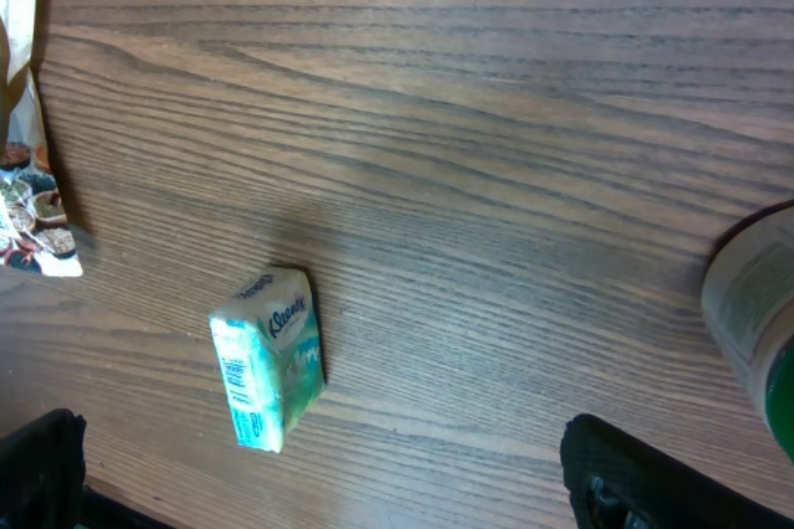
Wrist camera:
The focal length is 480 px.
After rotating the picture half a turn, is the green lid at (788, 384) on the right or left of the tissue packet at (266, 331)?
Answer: Left
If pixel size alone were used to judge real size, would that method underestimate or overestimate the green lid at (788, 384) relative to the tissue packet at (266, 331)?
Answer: Overestimate
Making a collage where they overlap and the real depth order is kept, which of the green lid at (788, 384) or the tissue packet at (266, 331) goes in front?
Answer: The green lid
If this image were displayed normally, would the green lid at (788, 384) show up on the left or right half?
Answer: Right
